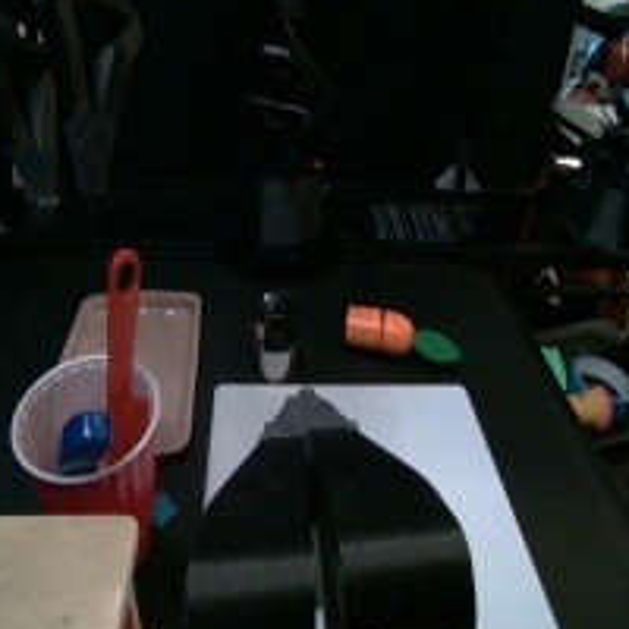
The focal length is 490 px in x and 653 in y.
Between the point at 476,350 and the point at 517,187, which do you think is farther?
the point at 517,187

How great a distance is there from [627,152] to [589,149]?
0.154 feet

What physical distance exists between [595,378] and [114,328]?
0.744 m

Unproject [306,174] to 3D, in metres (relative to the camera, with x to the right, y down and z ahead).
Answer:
(-0.011, -0.135, 0.636)

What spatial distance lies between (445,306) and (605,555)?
0.279m

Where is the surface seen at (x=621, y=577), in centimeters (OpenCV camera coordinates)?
(24.0, 15.5, 38.1)

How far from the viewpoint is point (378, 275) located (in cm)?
65.4

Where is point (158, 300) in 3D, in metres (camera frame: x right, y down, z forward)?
(-0.185, -0.012, 0.568)

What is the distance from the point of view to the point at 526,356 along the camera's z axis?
1.843 feet

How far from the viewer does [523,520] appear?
16.17 inches

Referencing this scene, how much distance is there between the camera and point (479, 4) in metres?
0.749

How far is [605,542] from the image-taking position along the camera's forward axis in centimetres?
40.2

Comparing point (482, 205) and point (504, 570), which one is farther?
point (482, 205)

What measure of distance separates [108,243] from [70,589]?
47.8 cm

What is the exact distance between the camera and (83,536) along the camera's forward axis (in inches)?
10.25

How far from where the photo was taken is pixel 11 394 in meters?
0.468

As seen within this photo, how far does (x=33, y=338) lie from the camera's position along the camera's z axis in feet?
1.734

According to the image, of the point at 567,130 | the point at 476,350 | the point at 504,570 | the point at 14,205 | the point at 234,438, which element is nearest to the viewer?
the point at 504,570

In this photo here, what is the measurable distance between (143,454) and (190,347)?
0.220 meters

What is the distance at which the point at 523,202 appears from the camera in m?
0.813

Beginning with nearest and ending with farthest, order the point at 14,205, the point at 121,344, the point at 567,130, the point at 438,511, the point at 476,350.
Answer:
the point at 438,511, the point at 121,344, the point at 476,350, the point at 14,205, the point at 567,130

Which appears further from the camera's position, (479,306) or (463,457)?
(479,306)

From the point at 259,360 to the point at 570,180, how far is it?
0.544m
